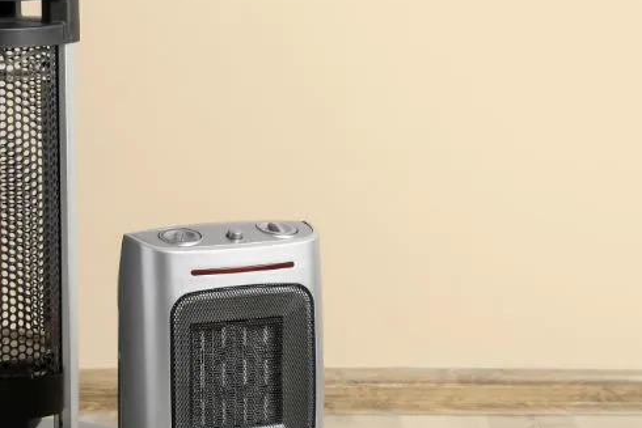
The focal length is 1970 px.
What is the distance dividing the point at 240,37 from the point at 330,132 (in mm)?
205

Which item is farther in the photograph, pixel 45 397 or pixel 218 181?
pixel 218 181

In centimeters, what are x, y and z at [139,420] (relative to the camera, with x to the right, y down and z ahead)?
(-22, 25, 244)

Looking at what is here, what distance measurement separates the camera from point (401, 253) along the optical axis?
3102 mm

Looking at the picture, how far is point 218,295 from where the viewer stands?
2439 millimetres

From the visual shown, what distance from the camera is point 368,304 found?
311 centimetres

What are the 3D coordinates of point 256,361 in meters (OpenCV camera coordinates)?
(-0.08, 0.19, 2.49)

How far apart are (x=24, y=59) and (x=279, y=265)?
44 cm

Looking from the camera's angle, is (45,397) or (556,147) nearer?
(45,397)

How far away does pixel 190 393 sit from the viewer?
245 centimetres

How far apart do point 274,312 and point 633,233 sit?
2.73ft

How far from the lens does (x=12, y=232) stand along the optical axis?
259cm

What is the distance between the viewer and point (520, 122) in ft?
10.1

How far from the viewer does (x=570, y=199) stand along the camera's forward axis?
3093mm

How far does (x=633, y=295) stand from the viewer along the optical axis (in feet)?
10.2

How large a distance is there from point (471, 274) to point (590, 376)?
0.25 metres

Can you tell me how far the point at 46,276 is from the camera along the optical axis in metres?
2.60

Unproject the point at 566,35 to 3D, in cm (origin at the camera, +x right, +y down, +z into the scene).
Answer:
(38, -28, 305)

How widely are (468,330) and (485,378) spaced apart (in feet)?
0.27

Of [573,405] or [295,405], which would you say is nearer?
[295,405]

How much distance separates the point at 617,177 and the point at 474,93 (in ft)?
0.86
